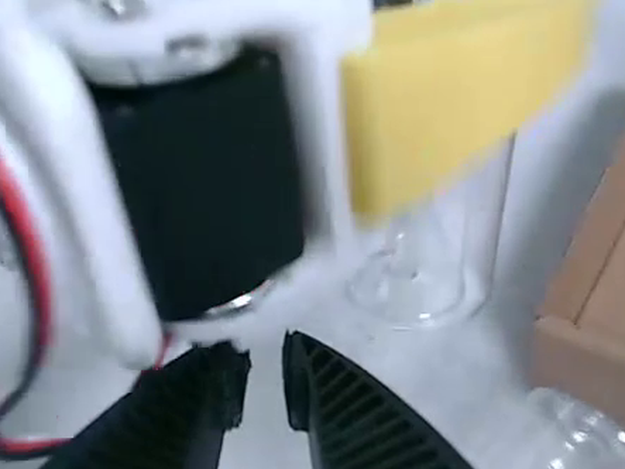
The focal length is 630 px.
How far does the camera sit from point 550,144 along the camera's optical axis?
272 millimetres

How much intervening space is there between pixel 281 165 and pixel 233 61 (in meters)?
0.017

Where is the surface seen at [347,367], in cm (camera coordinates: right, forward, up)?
(0.7, 11.9, -2.5)

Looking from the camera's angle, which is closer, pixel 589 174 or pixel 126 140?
pixel 126 140

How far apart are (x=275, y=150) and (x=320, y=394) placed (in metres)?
0.044

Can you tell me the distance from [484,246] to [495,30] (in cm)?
15.0

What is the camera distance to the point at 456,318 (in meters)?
0.236

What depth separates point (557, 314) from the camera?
0.650ft

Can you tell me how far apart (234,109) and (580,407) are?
0.168m

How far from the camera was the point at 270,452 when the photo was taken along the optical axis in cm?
22.4

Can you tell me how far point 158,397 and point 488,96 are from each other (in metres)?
0.079

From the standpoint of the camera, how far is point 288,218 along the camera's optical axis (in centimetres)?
10.4

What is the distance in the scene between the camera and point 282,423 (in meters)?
0.230

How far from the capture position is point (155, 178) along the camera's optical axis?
0.088 metres

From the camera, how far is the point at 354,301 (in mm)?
252

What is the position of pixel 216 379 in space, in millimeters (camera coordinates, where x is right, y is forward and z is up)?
(-18, 116, -27)

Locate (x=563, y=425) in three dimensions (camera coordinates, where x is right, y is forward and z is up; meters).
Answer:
(0.080, 0.204, -0.061)

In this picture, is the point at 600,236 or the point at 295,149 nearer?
the point at 295,149

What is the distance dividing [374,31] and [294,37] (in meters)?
0.018

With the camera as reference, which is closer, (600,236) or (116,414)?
(116,414)

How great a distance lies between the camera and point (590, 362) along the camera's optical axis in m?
0.183
